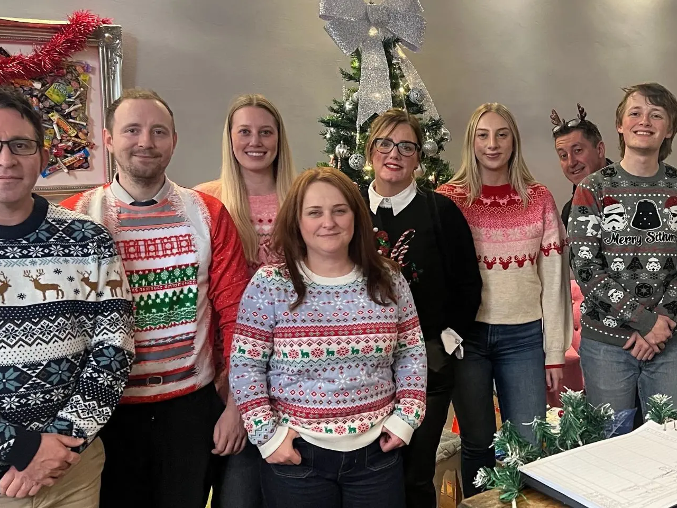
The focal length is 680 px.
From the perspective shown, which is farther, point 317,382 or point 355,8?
point 355,8

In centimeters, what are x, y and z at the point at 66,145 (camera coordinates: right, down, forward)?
(-122, -49, 322)

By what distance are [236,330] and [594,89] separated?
12.0ft

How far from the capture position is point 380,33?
312 centimetres

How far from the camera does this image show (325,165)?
2.90 meters

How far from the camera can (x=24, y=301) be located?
1571 mm

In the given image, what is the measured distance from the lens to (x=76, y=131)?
10.6ft

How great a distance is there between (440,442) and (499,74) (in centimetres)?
245

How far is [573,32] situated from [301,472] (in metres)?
3.75

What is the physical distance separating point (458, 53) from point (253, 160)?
2313mm

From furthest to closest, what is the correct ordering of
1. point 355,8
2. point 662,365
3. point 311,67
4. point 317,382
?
point 311,67 → point 355,8 → point 662,365 → point 317,382

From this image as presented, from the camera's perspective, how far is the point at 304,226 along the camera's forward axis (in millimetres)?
1846

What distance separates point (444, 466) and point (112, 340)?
1.64m

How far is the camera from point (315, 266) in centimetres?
187

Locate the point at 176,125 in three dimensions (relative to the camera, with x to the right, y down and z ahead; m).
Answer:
(-0.79, -0.64, 3.45)

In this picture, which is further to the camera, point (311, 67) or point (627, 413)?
point (311, 67)

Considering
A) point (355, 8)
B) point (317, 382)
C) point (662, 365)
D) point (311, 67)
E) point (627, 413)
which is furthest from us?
point (311, 67)

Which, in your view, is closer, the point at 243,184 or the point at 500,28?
the point at 243,184

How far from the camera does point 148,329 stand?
1827 millimetres

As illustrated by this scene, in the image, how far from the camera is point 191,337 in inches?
73.8

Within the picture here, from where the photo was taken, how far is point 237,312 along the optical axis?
74.8 inches

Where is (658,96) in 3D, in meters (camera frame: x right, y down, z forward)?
(1.03, -0.51, 2.11)

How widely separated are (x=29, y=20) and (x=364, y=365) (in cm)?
232
